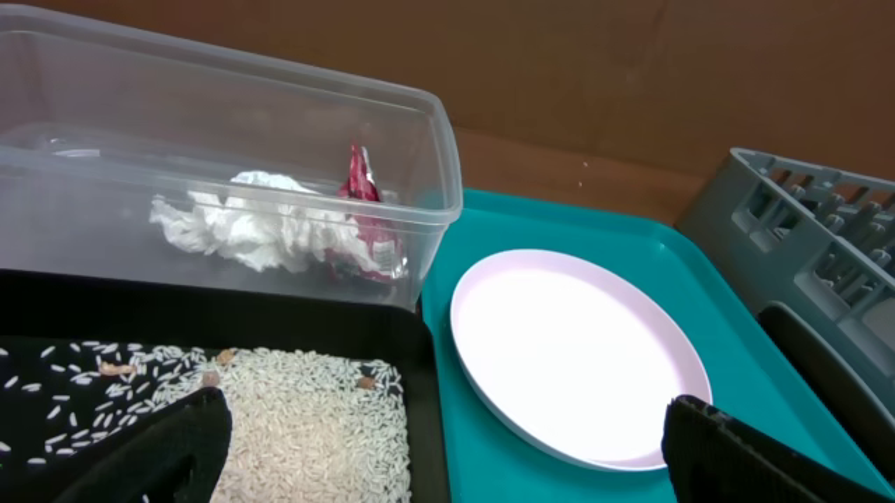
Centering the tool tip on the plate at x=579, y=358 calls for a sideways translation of 9.2 centimetres right.
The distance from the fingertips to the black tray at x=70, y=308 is 24.2 centimetres.
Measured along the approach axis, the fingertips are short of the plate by 18.4 centimetres.
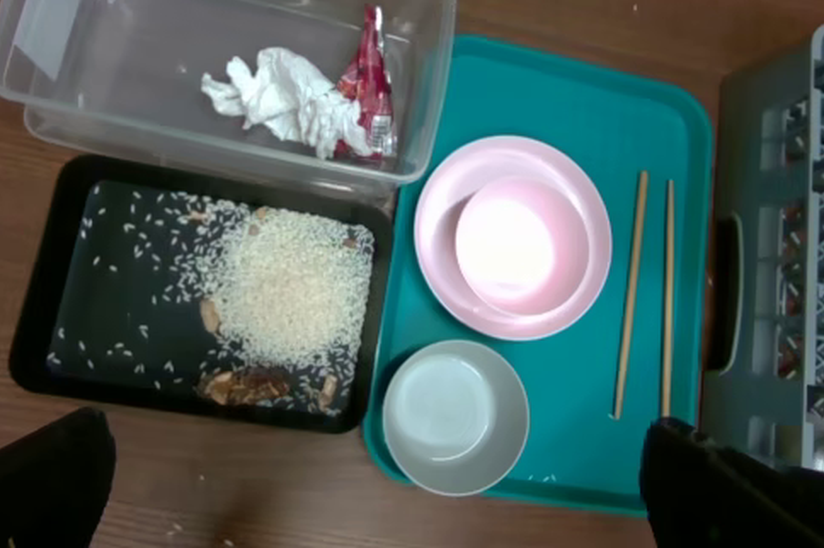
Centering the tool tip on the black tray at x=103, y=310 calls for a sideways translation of 22.7 centimetres left.
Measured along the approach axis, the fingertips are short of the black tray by 30.9 centimetres.
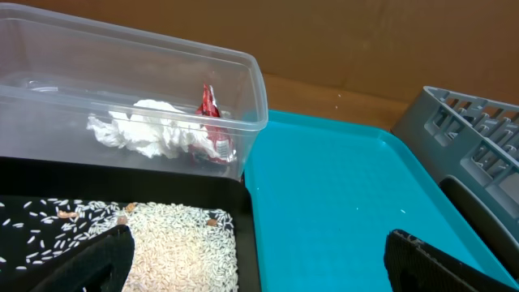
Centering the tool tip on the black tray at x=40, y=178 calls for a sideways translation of 19.7 centimetres left.
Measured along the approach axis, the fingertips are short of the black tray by 12.7 centimetres.
